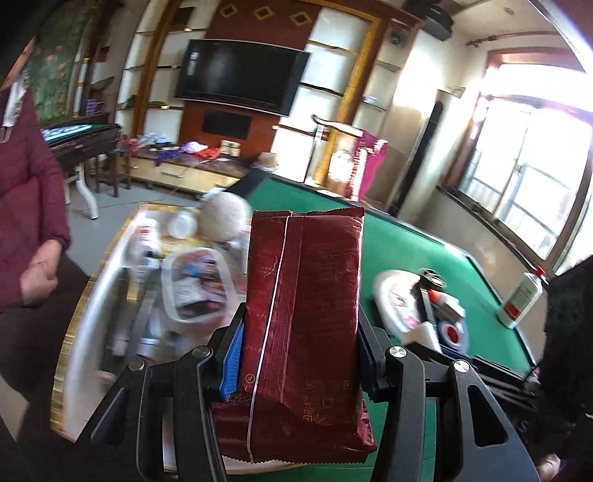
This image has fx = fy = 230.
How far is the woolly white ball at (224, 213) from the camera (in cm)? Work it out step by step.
Actual span ≈ 6.3 cm
Edges: (213, 240), (233, 193)
Span in the image = √((233 − 213)² + (240 − 193)²) = 51 px
Distance from the camera = focal length × actual span / span in the image = 230 × 6.3 / 51 = 28.4 cm
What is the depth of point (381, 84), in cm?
152.5
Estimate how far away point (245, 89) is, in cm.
158.1
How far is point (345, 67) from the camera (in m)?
1.510
